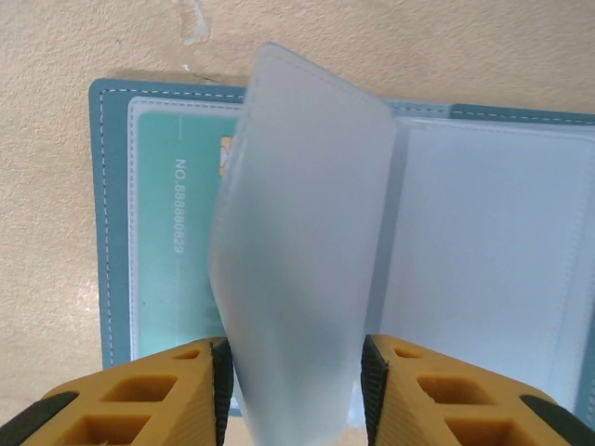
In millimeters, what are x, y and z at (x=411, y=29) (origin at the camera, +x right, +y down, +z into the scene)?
(32, -54, 102)

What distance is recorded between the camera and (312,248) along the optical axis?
98 millimetres

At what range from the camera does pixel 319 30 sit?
4.04 inches

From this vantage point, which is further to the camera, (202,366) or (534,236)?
(534,236)

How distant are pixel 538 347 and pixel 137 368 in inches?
4.43

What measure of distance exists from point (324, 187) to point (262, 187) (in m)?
0.02

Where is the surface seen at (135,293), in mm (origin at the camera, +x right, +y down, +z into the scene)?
(-49, 22, 112)

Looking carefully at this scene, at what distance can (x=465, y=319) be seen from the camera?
4.31 inches

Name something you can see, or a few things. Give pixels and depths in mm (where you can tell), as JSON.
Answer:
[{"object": "teal credit card", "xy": [178, 233], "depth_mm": 108}, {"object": "card holder", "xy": [110, 224], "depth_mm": 109}, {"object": "frosted clear sleeve page", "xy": [297, 214]}]

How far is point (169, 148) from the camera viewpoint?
0.10 m

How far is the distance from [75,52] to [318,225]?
8.7 cm

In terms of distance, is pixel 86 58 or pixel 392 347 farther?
pixel 86 58

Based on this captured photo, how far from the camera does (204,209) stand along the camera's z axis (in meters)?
0.11

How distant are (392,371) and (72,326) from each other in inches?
4.22

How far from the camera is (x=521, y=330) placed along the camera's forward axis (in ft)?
0.36

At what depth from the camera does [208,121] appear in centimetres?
10.1

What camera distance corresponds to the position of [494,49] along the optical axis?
0.334ft
